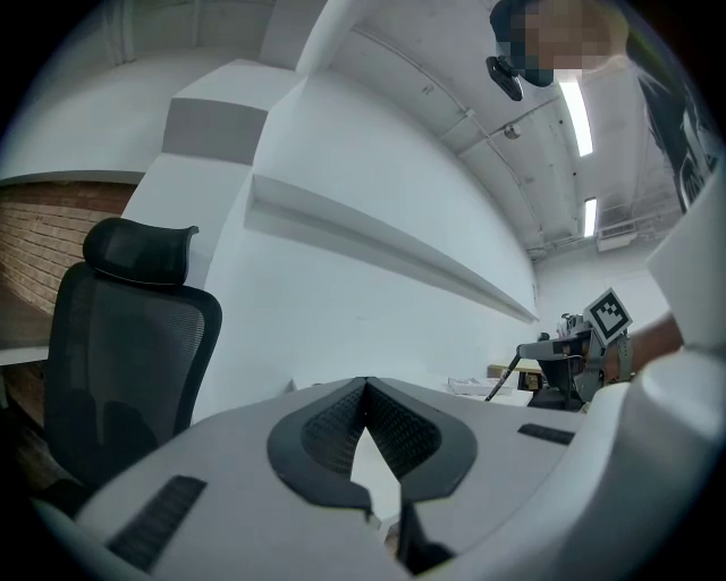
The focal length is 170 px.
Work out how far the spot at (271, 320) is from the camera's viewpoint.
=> 24.2 inches
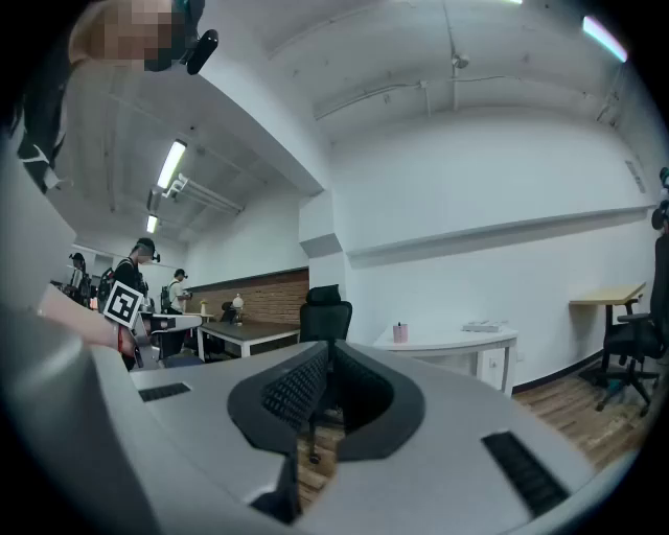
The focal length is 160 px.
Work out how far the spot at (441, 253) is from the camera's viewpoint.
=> 49.0 inches
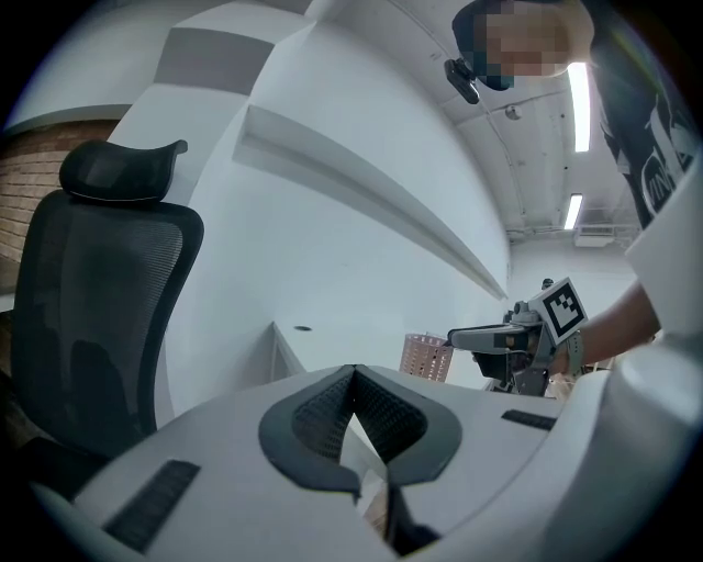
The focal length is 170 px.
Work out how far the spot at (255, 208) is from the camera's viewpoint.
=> 21.4 inches
